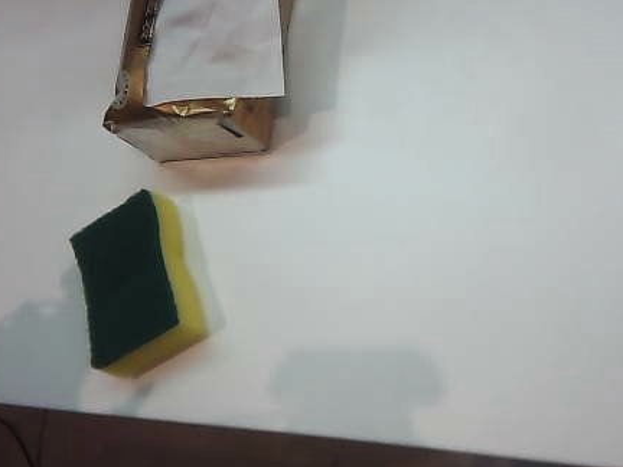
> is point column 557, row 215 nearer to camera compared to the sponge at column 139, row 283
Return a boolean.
true
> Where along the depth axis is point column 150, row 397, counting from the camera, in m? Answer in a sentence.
Point column 150, row 397 appears at a camera distance of 0.426 m.
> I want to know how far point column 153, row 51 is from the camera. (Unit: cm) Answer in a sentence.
The camera sees point column 153, row 51 at a depth of 41.6 cm.
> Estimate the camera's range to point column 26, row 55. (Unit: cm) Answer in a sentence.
Point column 26, row 55 is at a depth of 61.5 cm.
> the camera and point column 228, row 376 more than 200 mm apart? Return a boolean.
true
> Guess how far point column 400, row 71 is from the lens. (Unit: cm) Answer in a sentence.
Point column 400, row 71 lies at roughly 39.5 cm from the camera.
